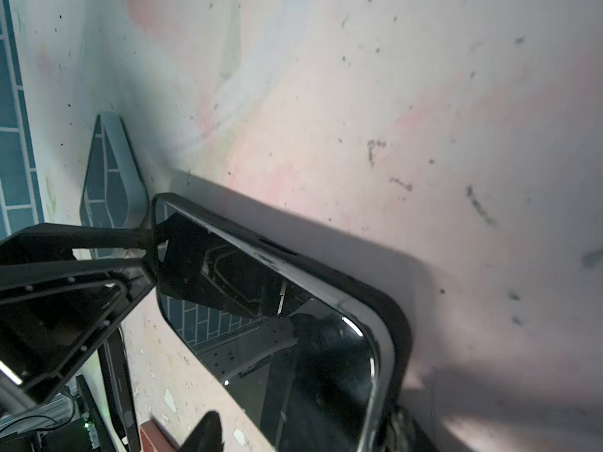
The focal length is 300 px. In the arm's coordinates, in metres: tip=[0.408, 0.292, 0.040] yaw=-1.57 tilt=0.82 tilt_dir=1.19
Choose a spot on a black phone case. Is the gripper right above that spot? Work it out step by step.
Black phone case: pixel (398, 325)
Where the gripper would land: (317, 409)
Gap right in the image ~ 0.021 m
Gap up in the image ~ 0.031 m
Image right, in the arm's axes = (cos(yaw), sin(yaw)) = (cos(-1.57), sin(-1.57)) = (0.001, -1.000)
Image up, in the arm's axes = (-sin(yaw), cos(yaw)) = (1.000, 0.001)
Move = gap right * image right + gap up * image up = 0.021 * (0.001, -1.000) + 0.031 * (1.000, 0.001) = (0.031, -0.021) m
New position = tip + move = (0.408, 0.292) + (0.031, -0.021) = (0.439, 0.271) m
Length of the move = sqrt(0.031**2 + (-0.021)**2) = 0.037 m
Lined up (within 0.02 m)? 0.037 >= 0.02, so no
